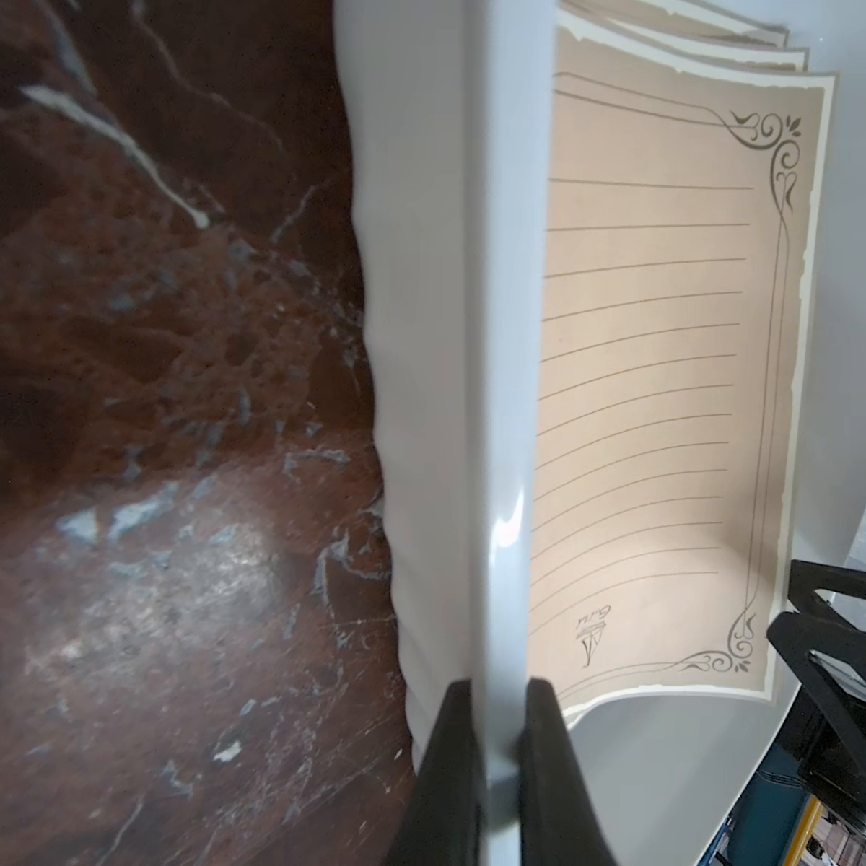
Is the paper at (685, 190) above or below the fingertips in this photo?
above
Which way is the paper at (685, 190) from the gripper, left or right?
right
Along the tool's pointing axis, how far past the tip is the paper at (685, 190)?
roughly 11.3 cm
